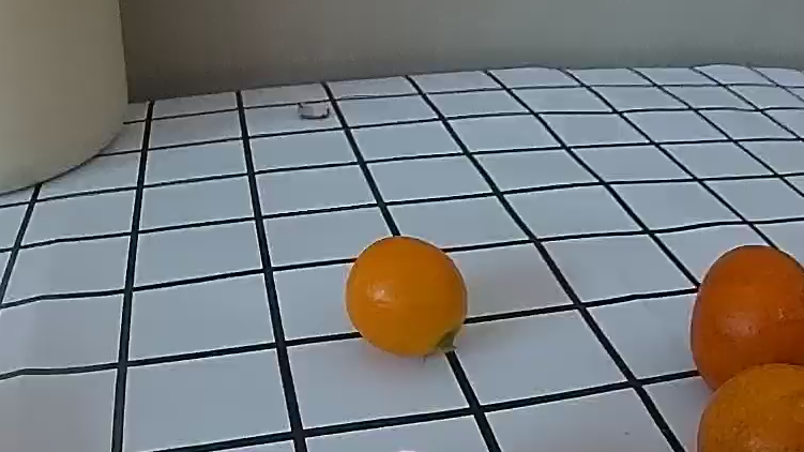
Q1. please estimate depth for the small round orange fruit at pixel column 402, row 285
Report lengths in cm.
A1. 21.6

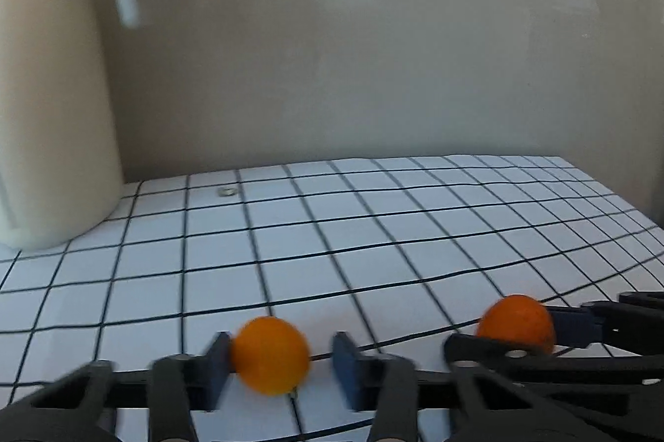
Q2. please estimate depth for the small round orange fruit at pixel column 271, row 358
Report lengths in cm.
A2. 13.2

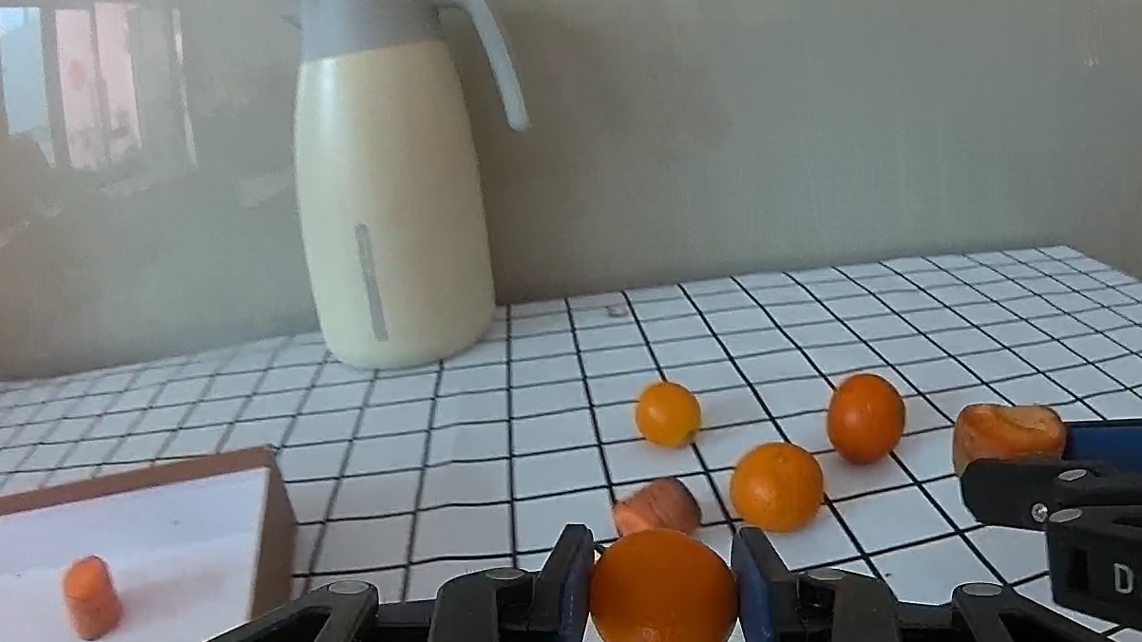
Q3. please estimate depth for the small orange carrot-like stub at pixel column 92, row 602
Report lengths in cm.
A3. 21.9

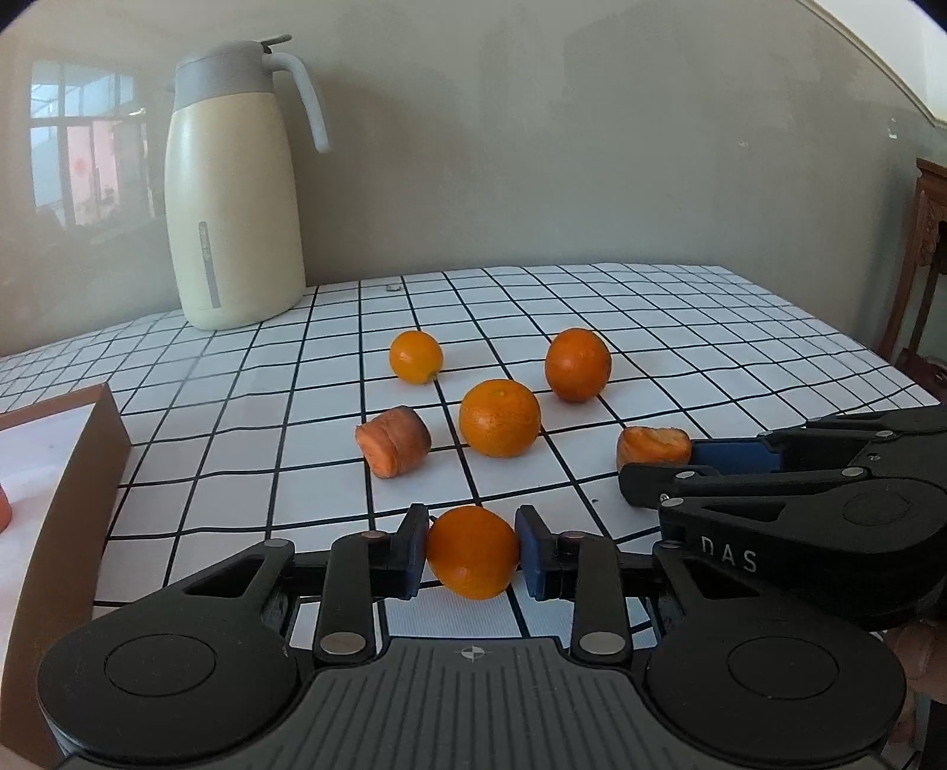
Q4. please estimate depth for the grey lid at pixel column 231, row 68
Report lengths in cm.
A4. 25.0

